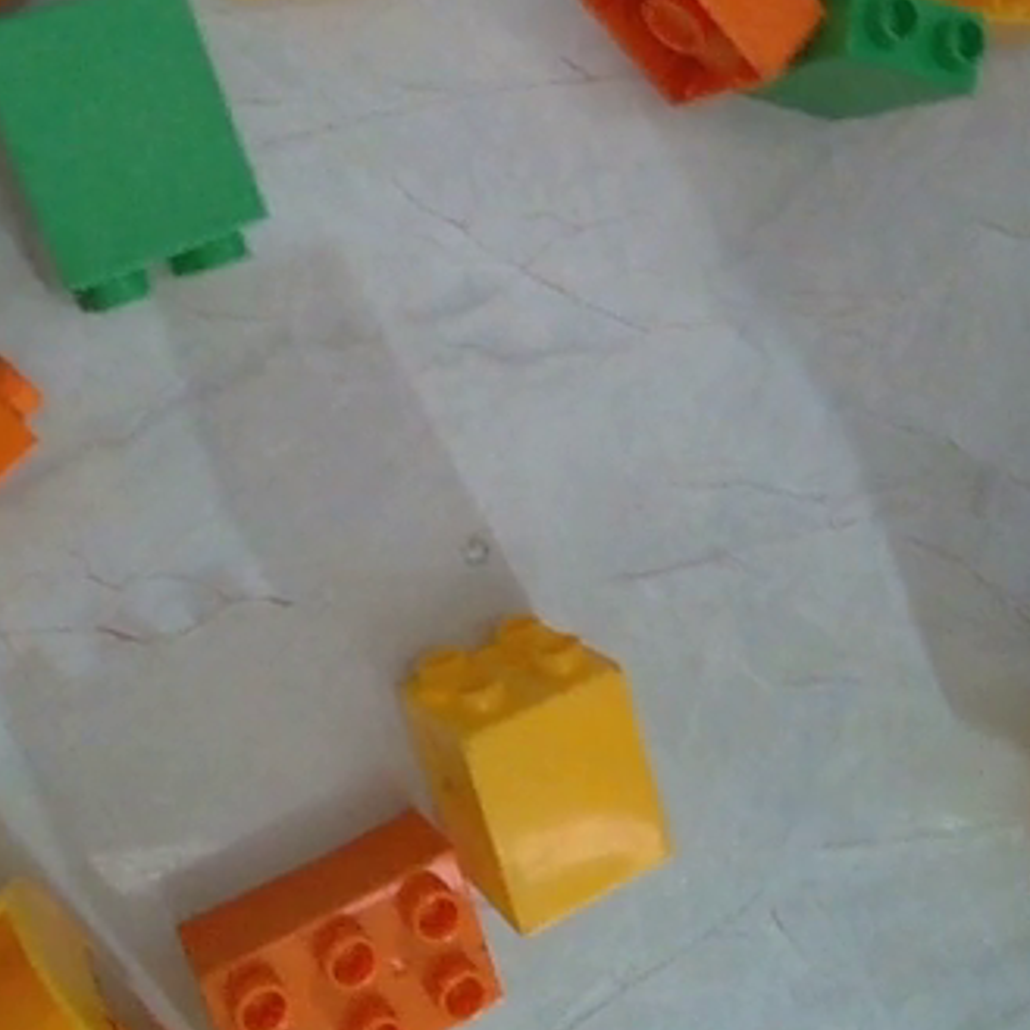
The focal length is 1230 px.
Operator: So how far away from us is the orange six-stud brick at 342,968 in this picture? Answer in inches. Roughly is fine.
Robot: That's 8 in.
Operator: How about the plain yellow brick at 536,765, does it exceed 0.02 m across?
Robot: Yes
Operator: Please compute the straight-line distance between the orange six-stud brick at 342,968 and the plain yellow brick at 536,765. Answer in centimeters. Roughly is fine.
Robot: Somewhere around 5 cm.
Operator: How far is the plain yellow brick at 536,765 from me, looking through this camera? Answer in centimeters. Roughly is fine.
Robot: Depth: 21 cm.
